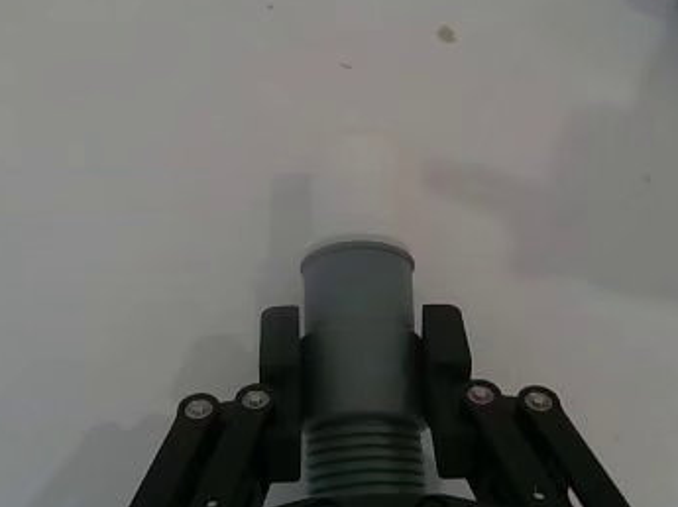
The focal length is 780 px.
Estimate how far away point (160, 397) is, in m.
0.18
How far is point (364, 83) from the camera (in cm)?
21.8
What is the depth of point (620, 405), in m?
0.18
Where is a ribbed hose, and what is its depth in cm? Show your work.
Position in the image: (356, 452)
Edges: (305, 458), (421, 452)
Span in pixels = √((421 − 305)² + (458 − 452)²) = 116 px
Physical span ≈ 2.3 cm
Distance from the camera = focal length × physical span ÷ span in pixels = 780 × 2.3 ÷ 116 = 15.5 cm
